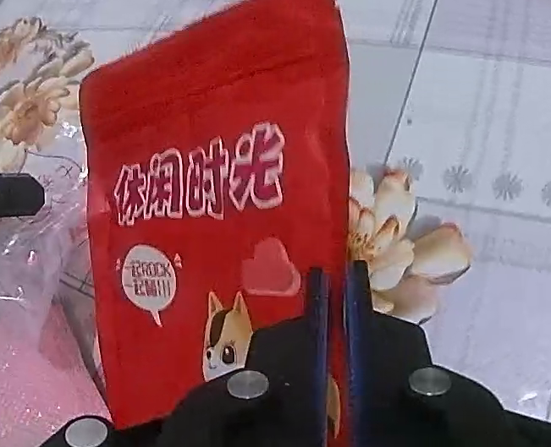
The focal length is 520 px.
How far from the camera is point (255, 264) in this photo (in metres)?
0.155

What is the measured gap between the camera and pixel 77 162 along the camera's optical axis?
12.64 inches

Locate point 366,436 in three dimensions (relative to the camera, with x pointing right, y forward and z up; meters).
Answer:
(0.013, 0.072, -0.032)

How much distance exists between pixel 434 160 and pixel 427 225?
36 mm

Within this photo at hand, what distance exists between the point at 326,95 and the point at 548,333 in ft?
0.445

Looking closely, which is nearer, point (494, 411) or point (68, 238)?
point (494, 411)

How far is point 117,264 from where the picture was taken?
0.670 feet

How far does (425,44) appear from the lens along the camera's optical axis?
11.15 inches

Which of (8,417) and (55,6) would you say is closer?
(8,417)

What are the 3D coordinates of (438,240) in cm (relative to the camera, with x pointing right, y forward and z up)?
(7.3, 22.6, -0.8)

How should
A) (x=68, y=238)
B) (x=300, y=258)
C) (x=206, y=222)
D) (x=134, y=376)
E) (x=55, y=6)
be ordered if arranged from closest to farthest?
1. (x=300, y=258)
2. (x=206, y=222)
3. (x=134, y=376)
4. (x=68, y=238)
5. (x=55, y=6)

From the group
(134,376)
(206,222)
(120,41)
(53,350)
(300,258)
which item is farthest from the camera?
(120,41)

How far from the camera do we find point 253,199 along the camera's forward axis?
0.157 meters

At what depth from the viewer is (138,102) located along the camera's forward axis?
7.54 inches

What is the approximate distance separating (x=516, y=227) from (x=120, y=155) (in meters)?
0.173

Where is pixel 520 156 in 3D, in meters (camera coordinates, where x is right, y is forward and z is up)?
(0.118, 0.231, 0.030)

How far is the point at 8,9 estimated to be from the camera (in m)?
0.487

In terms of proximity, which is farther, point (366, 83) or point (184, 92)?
point (366, 83)

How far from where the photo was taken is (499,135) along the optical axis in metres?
0.240

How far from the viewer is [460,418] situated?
0.228 ft

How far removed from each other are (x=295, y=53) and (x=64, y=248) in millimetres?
192

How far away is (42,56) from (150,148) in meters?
0.288

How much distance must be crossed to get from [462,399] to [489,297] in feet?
0.480
